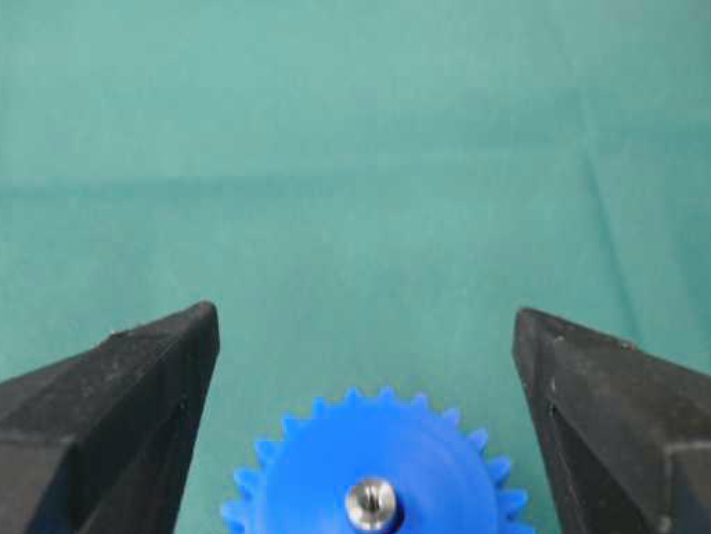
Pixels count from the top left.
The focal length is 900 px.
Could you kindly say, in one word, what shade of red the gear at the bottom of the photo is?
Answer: Blue
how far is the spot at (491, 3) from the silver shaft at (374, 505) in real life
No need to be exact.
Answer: ~24 centimetres
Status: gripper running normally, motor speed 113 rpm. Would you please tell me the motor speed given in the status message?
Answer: The motor speed is 113 rpm.
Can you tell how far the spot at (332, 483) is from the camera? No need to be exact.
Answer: ~21 centimetres
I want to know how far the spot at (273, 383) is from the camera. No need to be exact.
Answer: ~28 centimetres
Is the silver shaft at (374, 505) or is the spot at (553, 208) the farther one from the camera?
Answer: the spot at (553, 208)
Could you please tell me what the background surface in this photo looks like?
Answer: A creased green cloth
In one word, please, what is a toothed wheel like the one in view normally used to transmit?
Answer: Motion
